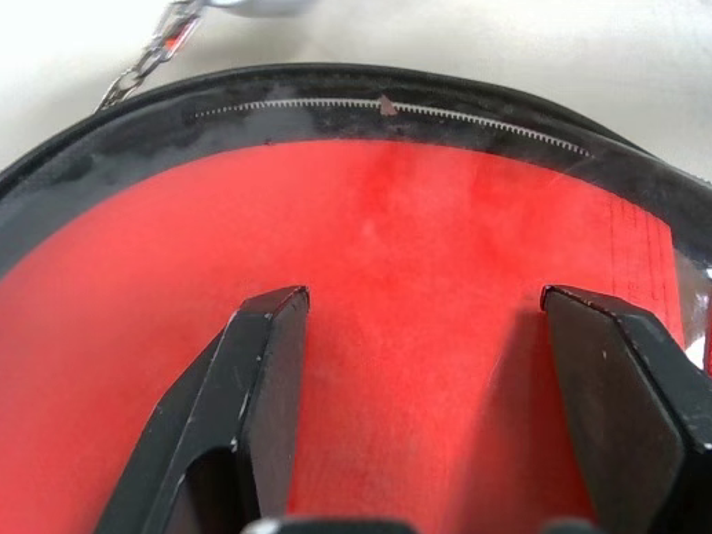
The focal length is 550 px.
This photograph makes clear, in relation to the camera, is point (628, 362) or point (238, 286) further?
point (238, 286)

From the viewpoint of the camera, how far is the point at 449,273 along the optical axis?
116 mm

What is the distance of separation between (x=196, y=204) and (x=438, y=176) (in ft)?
0.195

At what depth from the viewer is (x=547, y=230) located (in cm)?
12.0

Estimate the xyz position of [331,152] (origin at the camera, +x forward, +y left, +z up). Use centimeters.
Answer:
(13.8, 0.6, 2.9)

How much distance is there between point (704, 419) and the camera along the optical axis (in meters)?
0.060

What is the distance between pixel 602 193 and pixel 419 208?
0.043 metres

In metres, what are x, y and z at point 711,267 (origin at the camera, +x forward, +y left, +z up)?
(0.106, -0.073, 0.000)

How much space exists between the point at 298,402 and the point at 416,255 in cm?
4.3

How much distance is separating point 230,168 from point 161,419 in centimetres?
8.5

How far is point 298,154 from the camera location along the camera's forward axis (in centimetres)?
13.9

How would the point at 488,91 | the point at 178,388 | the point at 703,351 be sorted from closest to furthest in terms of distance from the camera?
the point at 178,388, the point at 703,351, the point at 488,91

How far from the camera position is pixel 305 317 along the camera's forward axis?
10.6 cm

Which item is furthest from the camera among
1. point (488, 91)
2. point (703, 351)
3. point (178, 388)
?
point (488, 91)

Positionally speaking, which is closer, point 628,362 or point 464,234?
point 628,362

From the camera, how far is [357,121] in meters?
0.140

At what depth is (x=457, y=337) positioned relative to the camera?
10.7 centimetres

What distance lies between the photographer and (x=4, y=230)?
5.16 inches

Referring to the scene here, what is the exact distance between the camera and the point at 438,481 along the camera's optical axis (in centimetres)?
9.2

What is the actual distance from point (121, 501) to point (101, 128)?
108 mm

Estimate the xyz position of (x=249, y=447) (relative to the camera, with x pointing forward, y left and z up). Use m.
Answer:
(0.063, 0.012, -0.021)

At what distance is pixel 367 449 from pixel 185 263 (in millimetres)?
60

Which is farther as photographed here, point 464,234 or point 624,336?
point 464,234
